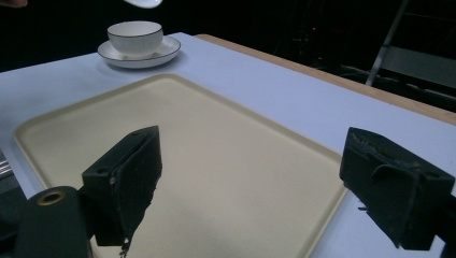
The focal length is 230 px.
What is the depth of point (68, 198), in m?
0.061
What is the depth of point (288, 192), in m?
0.254
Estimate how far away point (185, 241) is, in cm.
20.8
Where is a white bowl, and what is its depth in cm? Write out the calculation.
Position in the image: (134, 37)
Opposite edges: (110, 40), (163, 36)
Apparent size = √((163 - 110)² + (40 - 36)²) = 53 px
Actual size ≈ 10.4 cm
Distance from the camera = focal length · actual size / apparent size = 230 · 10.4 / 53 = 45.1 cm
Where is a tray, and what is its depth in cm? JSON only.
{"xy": [248, 191], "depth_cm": 25.3}
